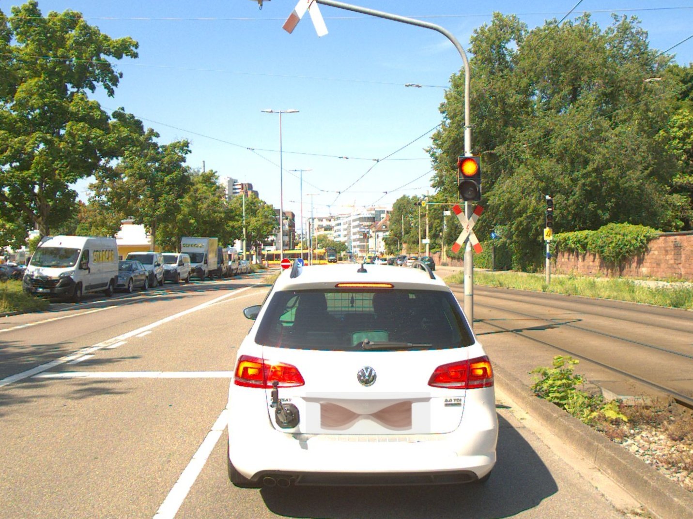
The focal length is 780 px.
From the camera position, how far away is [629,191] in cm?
5245

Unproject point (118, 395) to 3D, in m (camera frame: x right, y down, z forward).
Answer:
(-2.50, 1.43, 8.62)

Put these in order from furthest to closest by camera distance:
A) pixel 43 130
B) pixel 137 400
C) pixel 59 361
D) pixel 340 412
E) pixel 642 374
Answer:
pixel 43 130
pixel 59 361
pixel 642 374
pixel 137 400
pixel 340 412

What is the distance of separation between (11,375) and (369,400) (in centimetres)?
734

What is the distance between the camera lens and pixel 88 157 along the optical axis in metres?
34.9

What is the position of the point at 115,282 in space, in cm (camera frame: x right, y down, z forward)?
(-1023, 97, 3476)

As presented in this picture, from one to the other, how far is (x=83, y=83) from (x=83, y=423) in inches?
1212

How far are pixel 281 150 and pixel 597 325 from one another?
35748 millimetres

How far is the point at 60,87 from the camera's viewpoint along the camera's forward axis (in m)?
34.3

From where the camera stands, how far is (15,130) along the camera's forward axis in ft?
111

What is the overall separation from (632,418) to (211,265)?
5474cm

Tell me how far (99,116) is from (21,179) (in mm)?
4201

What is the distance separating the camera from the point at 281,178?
48.9m

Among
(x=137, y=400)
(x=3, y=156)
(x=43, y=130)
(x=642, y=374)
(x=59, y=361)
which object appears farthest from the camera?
(x=43, y=130)

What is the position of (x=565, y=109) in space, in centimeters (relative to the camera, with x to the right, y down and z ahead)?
(1670, -1090, 5954)

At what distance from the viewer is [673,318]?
53.7 ft

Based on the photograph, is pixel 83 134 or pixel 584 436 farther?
pixel 83 134

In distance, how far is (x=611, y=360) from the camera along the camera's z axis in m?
10.1

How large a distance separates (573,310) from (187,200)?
156ft

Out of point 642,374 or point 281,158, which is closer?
point 642,374

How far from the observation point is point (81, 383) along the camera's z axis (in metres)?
9.47

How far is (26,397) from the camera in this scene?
857 centimetres

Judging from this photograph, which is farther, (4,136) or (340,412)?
(4,136)
